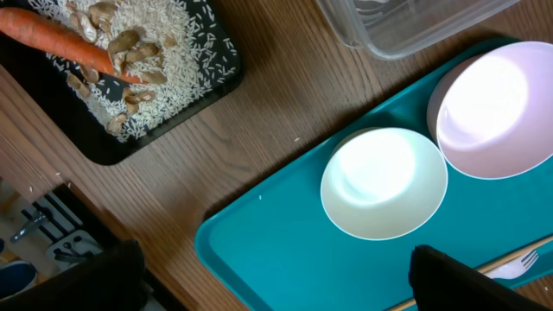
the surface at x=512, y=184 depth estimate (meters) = 0.317
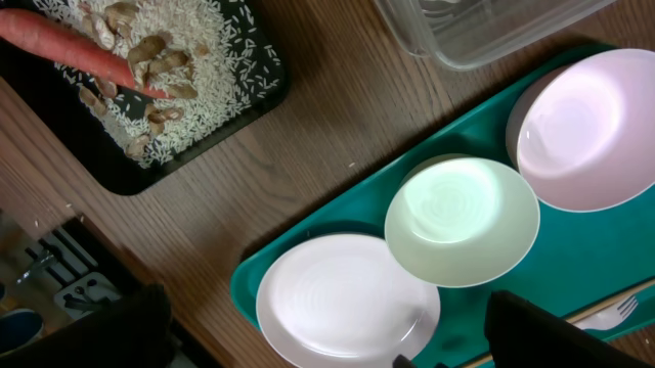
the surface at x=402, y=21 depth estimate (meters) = 0.257
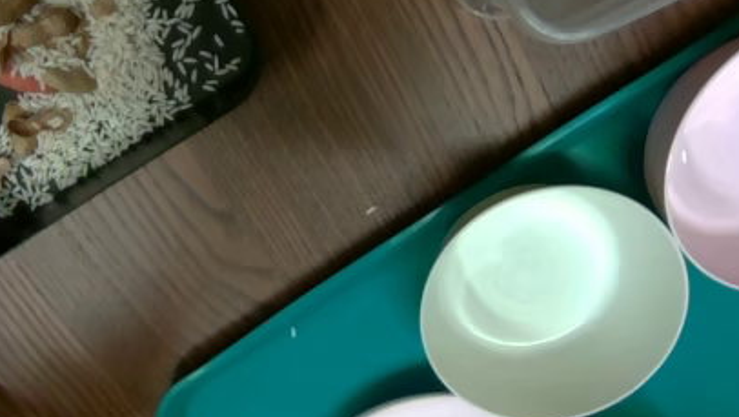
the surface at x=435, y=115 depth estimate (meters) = 0.291
